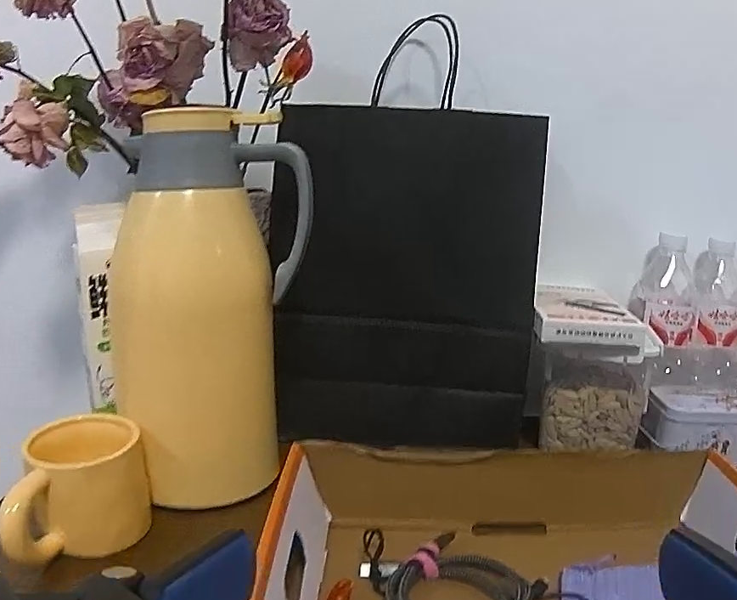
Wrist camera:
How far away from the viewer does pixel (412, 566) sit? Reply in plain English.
Relative to the camera, pixel (412, 566) sits at a depth of 38.5 cm.
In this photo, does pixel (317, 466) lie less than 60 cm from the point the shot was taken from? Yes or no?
Yes
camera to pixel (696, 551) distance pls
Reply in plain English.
From the viewpoint of this photo, pixel (696, 551) is 10.9 cm away.
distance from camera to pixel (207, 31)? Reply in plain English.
The camera is separated from pixel (207, 31) by 66.2 cm.
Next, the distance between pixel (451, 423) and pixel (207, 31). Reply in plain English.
The distance separating pixel (451, 423) and pixel (207, 31) is roughly 50.6 cm.
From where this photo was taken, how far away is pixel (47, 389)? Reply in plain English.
In this image, the depth of pixel (47, 389) is roughly 77.4 cm.
